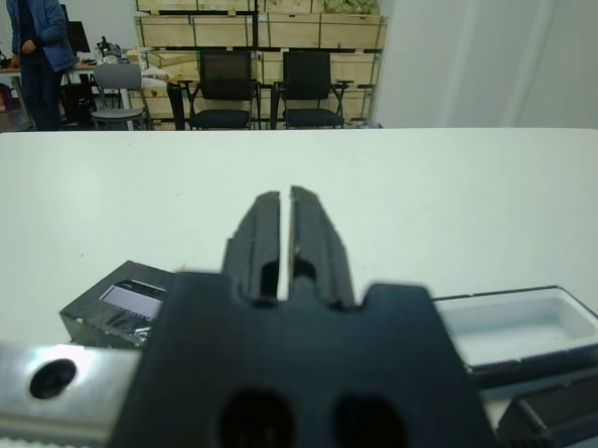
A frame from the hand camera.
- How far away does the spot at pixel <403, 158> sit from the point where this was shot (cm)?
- 49 centimetres
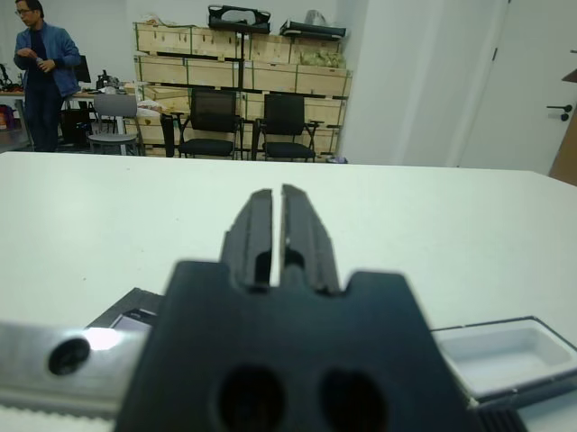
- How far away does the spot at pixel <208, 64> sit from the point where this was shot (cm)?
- 259 centimetres
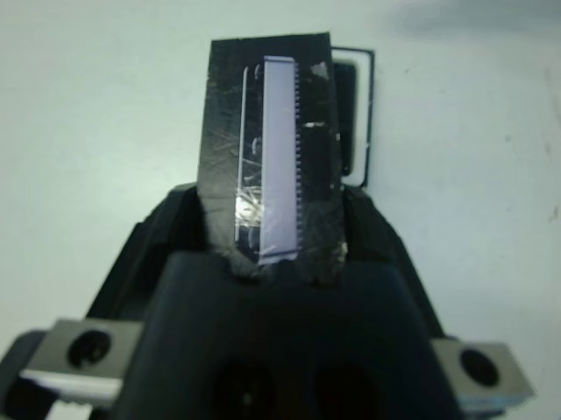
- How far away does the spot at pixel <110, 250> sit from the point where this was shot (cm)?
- 18 centimetres
